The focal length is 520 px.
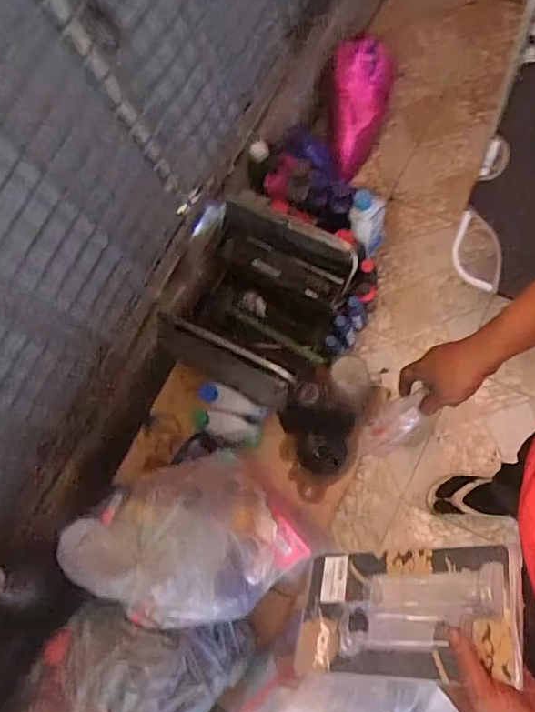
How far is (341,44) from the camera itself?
155.9cm

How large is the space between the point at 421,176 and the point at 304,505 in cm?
105.3

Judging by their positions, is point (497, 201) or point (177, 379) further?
point (177, 379)

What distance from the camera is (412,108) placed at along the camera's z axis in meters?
1.675

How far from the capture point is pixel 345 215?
137.0 cm

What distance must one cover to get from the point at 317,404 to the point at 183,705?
744 millimetres

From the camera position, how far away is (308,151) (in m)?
1.541

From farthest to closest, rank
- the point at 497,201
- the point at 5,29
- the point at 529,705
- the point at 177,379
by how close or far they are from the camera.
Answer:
the point at 177,379 → the point at 497,201 → the point at 5,29 → the point at 529,705

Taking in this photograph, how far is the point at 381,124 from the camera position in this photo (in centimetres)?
167.6

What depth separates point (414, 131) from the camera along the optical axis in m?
1.652

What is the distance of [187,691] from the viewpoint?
36.00 inches

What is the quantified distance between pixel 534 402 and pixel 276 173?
3.009 feet

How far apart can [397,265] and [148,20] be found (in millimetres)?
792

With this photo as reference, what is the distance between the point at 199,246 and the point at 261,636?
988 mm

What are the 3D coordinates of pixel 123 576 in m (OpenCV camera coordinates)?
(-0.233, 0.398, 0.942)

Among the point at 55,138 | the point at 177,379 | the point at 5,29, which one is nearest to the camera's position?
the point at 5,29

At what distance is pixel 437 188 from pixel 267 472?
0.996 meters

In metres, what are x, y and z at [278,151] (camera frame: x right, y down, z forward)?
(0.068, -0.530, 1.498)

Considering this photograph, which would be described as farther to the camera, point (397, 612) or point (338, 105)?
point (338, 105)

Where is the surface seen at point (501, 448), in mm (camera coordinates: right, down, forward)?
(642, 253, 1266)

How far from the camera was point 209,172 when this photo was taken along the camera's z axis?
4.842 ft

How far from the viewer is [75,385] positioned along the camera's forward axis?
132.0 centimetres
